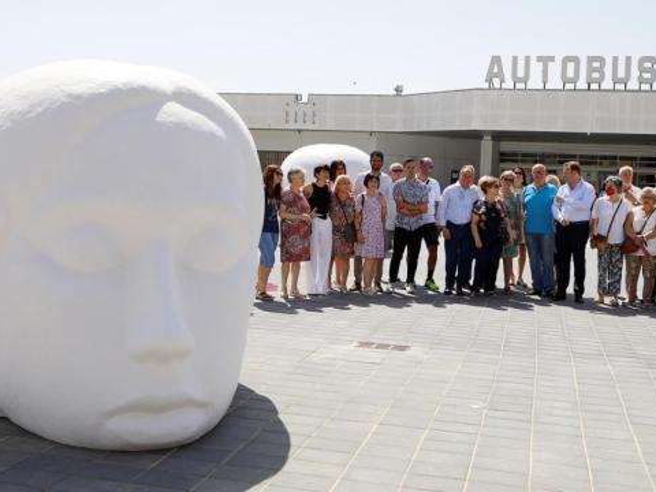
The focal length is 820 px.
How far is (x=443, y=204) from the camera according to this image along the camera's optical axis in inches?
447

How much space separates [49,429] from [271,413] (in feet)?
4.85

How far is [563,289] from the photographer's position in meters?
11.1

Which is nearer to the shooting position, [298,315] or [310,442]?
[310,442]

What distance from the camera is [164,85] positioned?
4.72 meters

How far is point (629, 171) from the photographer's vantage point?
36.0 feet

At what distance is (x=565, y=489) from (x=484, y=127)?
103 feet

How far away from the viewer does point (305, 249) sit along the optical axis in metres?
10.5

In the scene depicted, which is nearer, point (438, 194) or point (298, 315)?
point (298, 315)

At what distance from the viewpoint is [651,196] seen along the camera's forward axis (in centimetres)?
1042

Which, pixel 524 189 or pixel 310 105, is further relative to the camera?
pixel 310 105

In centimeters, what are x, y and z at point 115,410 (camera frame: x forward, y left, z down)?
(442, 114, 88)

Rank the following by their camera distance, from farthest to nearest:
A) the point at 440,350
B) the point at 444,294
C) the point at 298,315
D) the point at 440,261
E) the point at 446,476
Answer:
1. the point at 440,261
2. the point at 444,294
3. the point at 298,315
4. the point at 440,350
5. the point at 446,476

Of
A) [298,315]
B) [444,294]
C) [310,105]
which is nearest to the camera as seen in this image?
[298,315]

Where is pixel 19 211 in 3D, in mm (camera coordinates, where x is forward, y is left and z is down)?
(4470, 1663, -188)

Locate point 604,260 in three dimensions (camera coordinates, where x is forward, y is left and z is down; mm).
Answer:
(10777, -3663, 190)

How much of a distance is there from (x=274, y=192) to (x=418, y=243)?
8.02 ft

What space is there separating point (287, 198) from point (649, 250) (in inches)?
184

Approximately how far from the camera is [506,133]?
36.2 meters

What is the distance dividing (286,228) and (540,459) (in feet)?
19.9

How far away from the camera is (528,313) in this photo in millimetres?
10078

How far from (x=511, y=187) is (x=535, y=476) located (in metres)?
7.64

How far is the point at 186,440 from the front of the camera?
15.4ft
